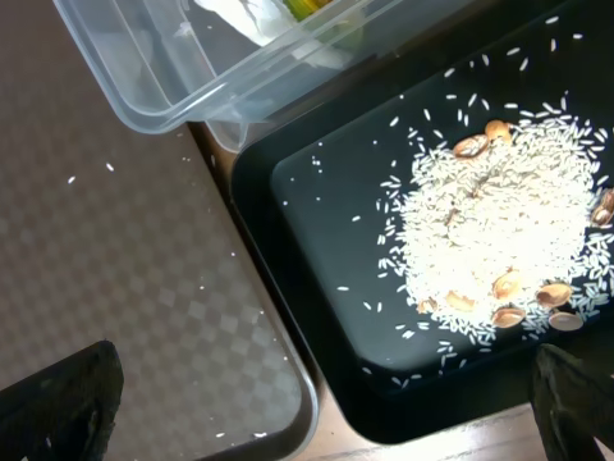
The direct distance between the point at (65, 217) and the black tray at (337, 256) works out to 20.3 centimeters.
The point at (160, 270) appears at a camera distance of 29.6 centimeters.
The point at (65, 217) appears at a camera distance of 30.9 centimeters.
As for the black tray at (337, 256) and the point at (120, 318), the farther away is the point at (120, 318).
The distance from the camera to the point at (74, 204) is 30.5 centimeters.
From the viewpoint of this photo, the point at (457, 128) is 23.4 centimeters away.
